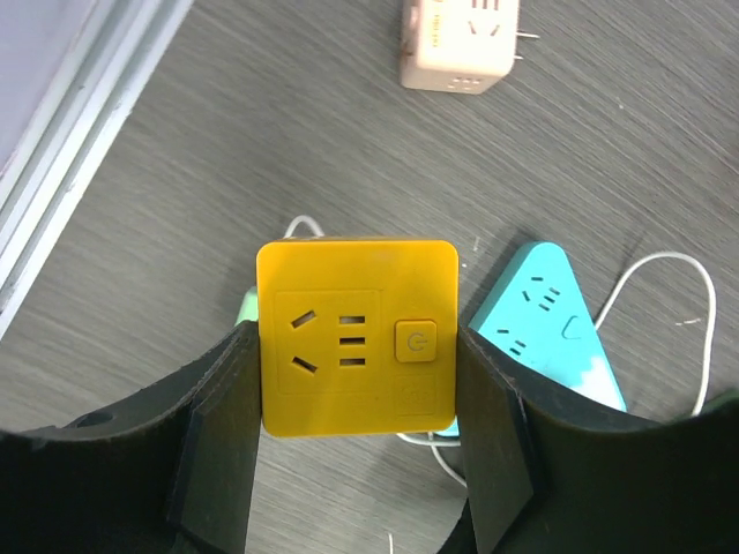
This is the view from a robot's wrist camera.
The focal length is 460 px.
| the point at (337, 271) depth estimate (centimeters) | 12.9 |
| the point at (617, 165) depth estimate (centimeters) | 33.1 |
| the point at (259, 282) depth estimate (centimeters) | 12.9 |
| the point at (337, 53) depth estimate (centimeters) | 29.8 |
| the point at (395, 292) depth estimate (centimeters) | 13.0 |
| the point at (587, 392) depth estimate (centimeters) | 30.0 |
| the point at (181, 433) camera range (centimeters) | 7.8 |
